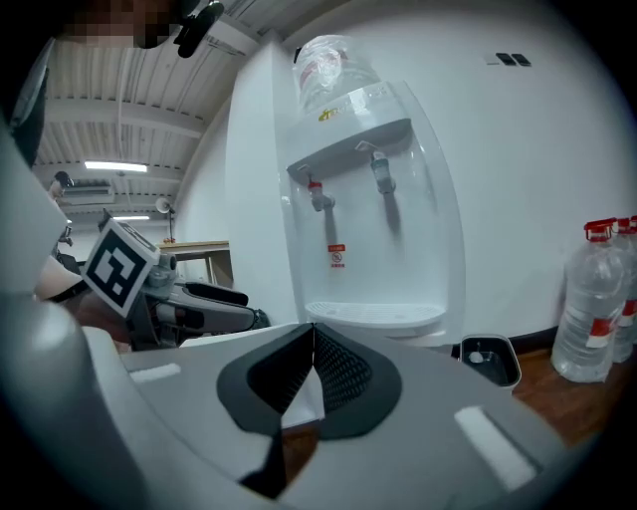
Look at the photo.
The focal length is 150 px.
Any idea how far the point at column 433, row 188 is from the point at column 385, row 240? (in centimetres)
It's about 10.2 centimetres.
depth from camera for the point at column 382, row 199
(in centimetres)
Maybe 22.0 centimetres.
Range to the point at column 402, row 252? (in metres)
0.211 metres, roughly.
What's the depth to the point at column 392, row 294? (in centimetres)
Somewhere near 22.1 centimetres.
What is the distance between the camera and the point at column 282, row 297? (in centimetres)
57.2 centimetres or so.
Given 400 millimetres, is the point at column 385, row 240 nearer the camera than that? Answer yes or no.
Yes.
